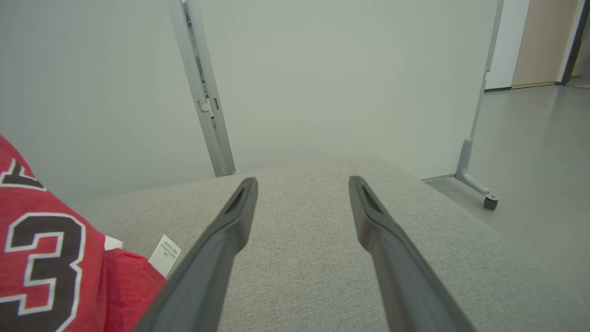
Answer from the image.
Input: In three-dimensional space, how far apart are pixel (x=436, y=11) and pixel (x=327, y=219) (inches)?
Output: 32.0 inches
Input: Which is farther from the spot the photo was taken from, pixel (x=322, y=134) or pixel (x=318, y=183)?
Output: pixel (x=322, y=134)
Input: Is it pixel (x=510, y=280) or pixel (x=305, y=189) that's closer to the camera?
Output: pixel (x=510, y=280)
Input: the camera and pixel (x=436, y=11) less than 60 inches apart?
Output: yes
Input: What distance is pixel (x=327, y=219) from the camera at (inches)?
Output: 13.3 inches
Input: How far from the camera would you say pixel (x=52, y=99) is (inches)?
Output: 24.9 inches
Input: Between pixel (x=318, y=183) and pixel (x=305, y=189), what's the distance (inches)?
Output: 1.3 inches
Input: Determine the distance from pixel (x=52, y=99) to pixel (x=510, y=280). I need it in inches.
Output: 42.5 inches
